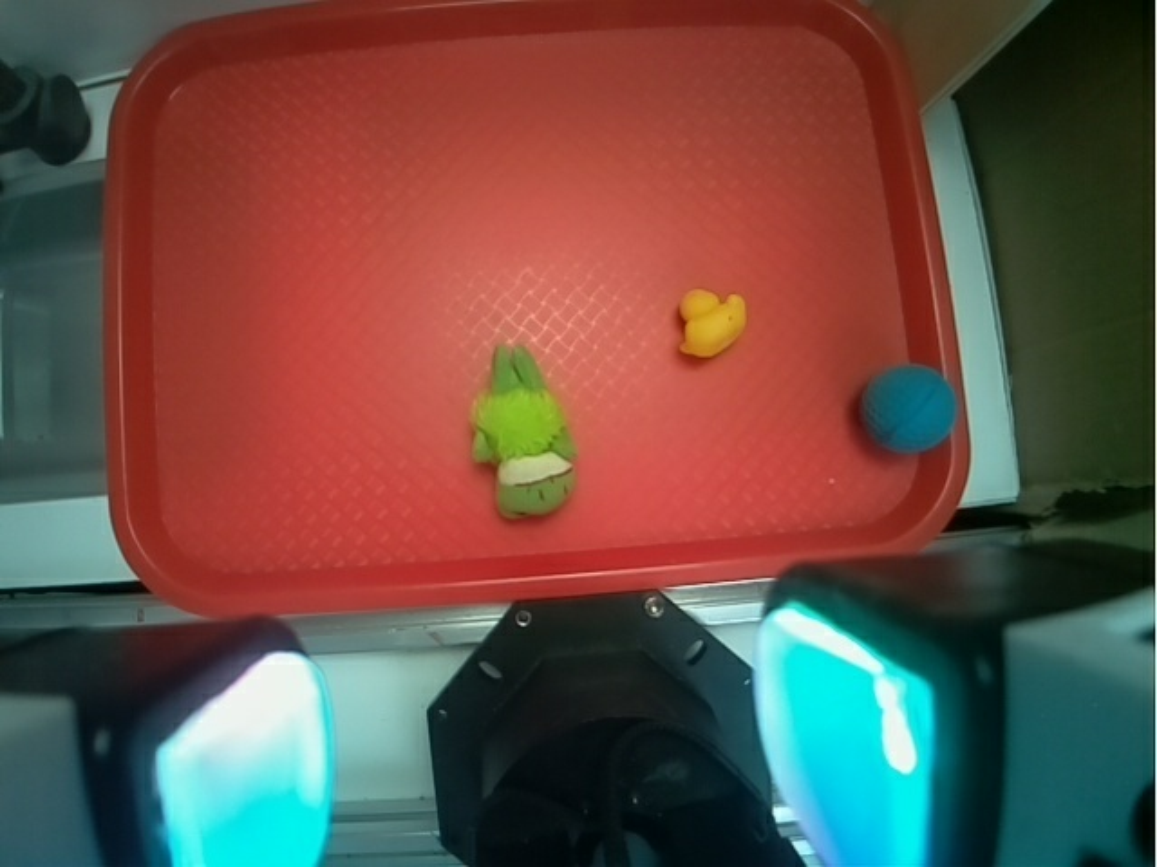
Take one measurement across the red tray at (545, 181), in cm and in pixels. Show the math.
Physical size: about 41.4 cm
Edge pixels: (103, 316), (946, 279)
Size in pixels = sqrt((946 - 103)^2 + (316 - 279)^2) = 844 px
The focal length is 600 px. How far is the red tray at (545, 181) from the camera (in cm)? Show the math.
Depth = focal length * physical size / size in pixels = 600 * 41.4 / 844 = 29.4 cm
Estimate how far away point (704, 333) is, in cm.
28.5
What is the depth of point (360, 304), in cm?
29.1
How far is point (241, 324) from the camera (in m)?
0.289
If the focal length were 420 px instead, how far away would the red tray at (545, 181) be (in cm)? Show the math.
Depth = focal length * physical size / size in pixels = 420 * 41.4 / 844 = 20.6 cm
